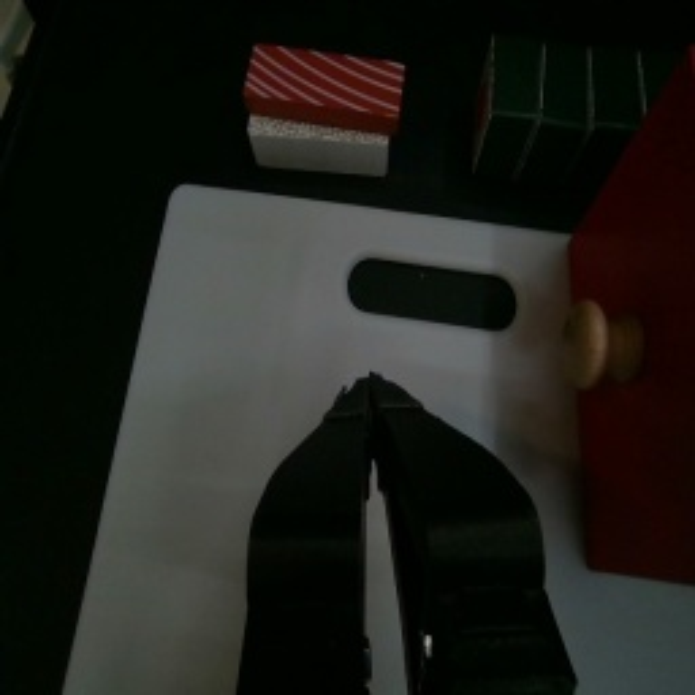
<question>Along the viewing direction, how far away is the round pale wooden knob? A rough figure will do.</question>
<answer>14 cm</answer>
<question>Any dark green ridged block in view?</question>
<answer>yes</answer>
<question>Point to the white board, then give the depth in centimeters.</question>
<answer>(259, 408), 20 cm</answer>
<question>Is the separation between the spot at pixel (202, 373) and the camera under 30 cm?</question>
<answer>yes</answer>
